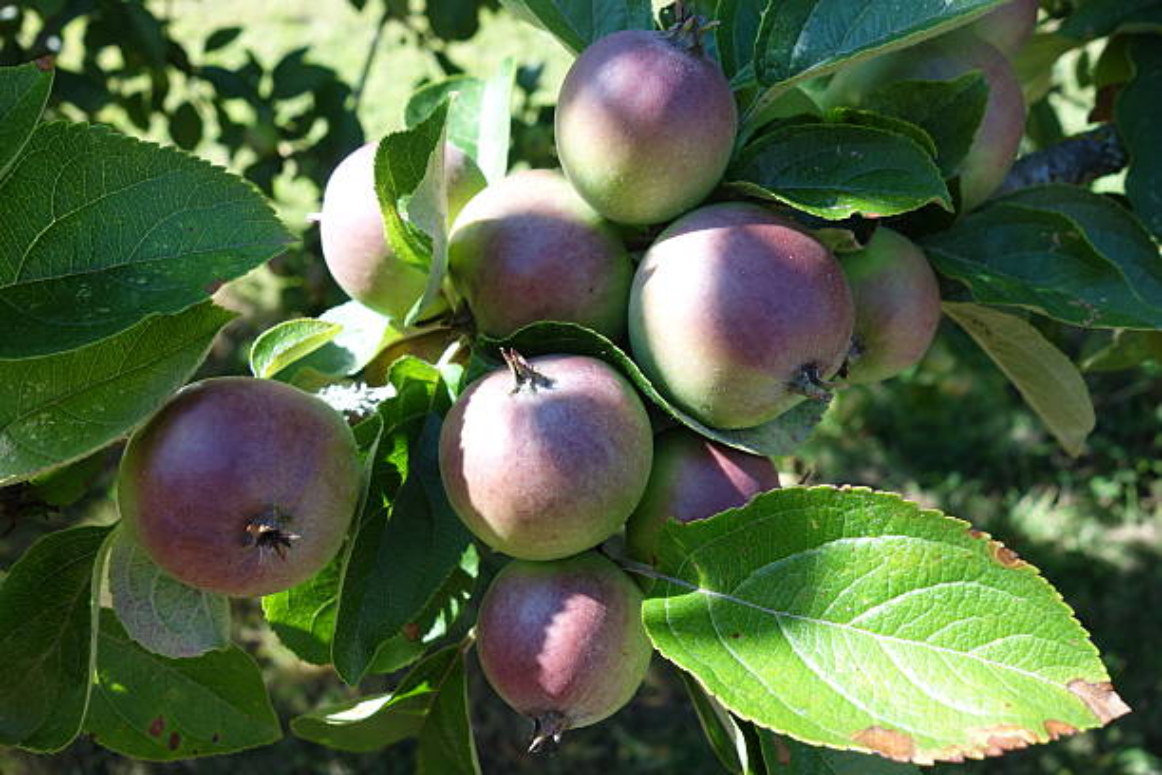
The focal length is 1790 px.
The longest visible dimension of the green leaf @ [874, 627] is 9.1 centimeters.
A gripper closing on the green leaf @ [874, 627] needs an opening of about 4.7 centimeters.
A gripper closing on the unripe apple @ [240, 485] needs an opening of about 4.6 centimeters.
